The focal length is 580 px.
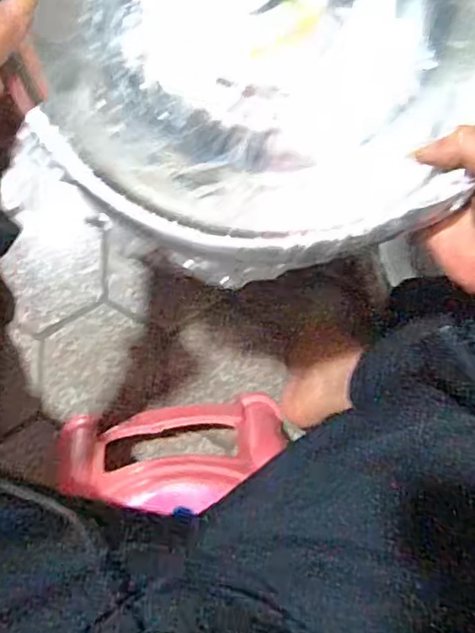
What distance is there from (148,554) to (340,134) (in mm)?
346

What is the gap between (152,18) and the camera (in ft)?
1.359

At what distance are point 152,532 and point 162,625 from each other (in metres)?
0.062

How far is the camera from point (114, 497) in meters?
0.590

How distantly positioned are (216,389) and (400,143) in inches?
20.39

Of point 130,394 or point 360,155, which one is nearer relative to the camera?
point 360,155

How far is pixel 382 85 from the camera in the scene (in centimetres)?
41.3

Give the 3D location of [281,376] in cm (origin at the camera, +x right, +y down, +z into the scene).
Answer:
(5.9, 7.8, 83.4)

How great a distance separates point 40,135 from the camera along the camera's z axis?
33.6 centimetres

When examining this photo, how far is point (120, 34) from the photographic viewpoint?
40.5 centimetres

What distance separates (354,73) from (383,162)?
0.080 meters

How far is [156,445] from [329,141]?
54.9cm

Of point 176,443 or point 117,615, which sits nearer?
point 117,615

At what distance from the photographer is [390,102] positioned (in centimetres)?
41.0

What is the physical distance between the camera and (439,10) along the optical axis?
1.247 feet

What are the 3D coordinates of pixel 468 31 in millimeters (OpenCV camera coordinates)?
(154, -189, 365)

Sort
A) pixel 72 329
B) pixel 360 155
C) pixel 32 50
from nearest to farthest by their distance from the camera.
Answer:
pixel 32 50 → pixel 360 155 → pixel 72 329

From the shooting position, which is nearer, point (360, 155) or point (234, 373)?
point (360, 155)

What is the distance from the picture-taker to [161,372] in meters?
0.836

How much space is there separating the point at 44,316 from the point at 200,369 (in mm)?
234

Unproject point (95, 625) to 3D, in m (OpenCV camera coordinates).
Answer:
(-0.098, 0.204, 0.429)

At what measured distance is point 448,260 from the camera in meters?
0.357

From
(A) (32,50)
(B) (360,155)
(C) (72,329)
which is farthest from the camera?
(C) (72,329)
